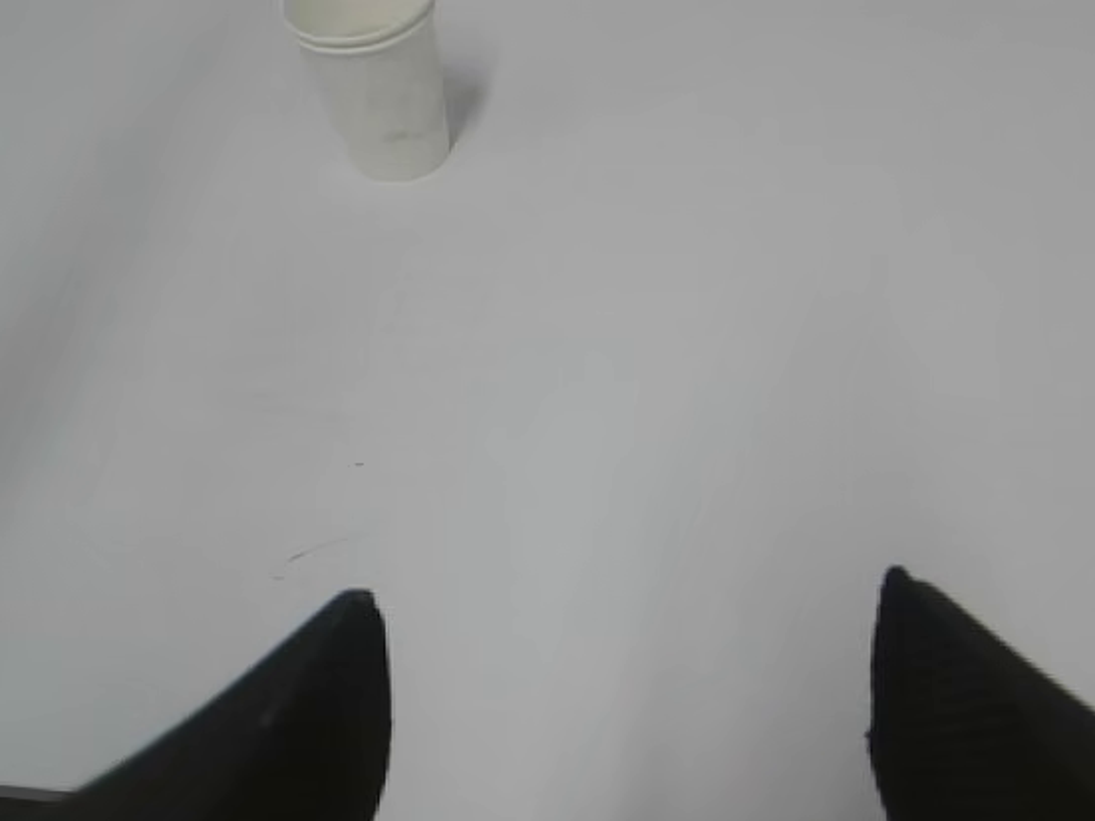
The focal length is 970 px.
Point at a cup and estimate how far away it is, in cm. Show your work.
Pixel: (370, 50)
Endpoints: (321, 93), (442, 80)
Apparent span = √((442 - 321)² + (93 - 80)²) = 122 px
True span ≈ 5.9 cm
Distance from the camera = focal length × true span / apparent span = 970 × 5.9 / 122 = 46.9 cm
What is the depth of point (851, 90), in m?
0.541
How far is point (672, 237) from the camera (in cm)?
48.0
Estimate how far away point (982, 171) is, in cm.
49.7
